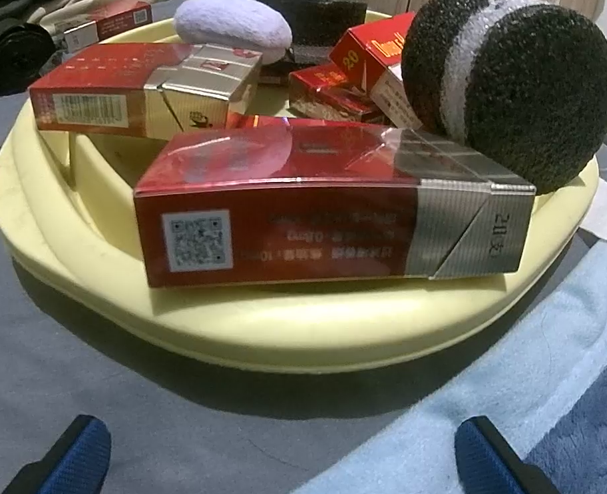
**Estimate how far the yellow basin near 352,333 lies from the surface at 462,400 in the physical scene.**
Around 4.3 cm.

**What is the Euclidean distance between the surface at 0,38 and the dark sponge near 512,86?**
Roughly 35.2 cm.

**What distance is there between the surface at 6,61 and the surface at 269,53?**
Just about 23.1 cm.

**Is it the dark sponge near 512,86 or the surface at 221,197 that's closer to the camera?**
That's the surface at 221,197.

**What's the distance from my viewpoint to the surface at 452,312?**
Approximately 9.4 cm.

